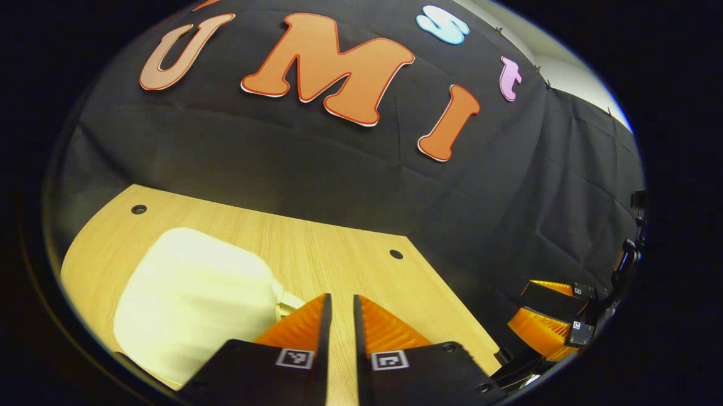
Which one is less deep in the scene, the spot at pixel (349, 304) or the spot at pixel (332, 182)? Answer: The spot at pixel (349, 304)
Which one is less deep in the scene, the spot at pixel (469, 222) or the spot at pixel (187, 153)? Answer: The spot at pixel (187, 153)
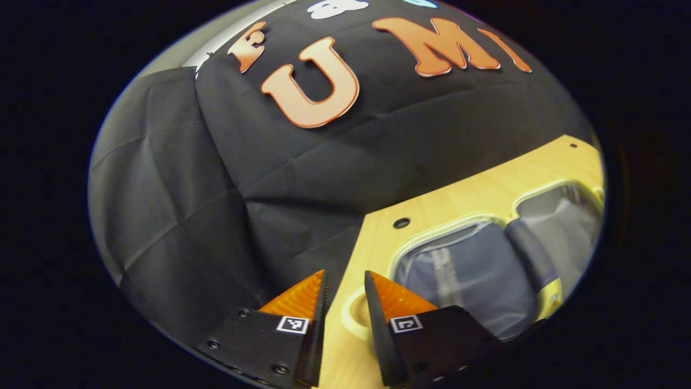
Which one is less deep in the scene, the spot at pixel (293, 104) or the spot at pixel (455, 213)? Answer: The spot at pixel (455, 213)
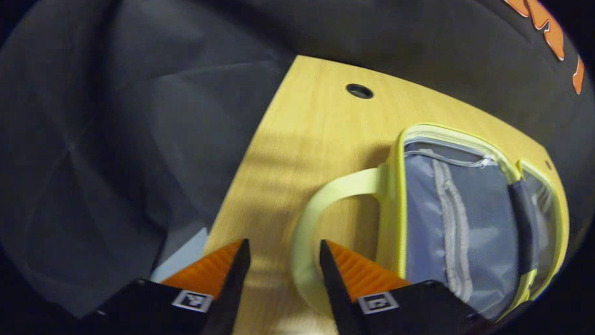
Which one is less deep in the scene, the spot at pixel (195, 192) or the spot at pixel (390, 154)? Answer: The spot at pixel (390, 154)
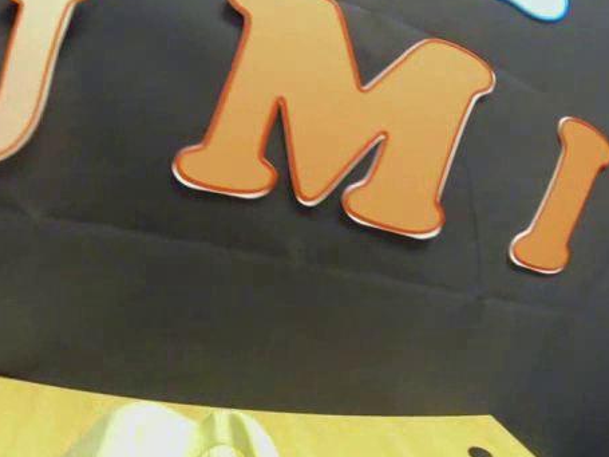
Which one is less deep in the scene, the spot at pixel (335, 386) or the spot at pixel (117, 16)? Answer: The spot at pixel (117, 16)
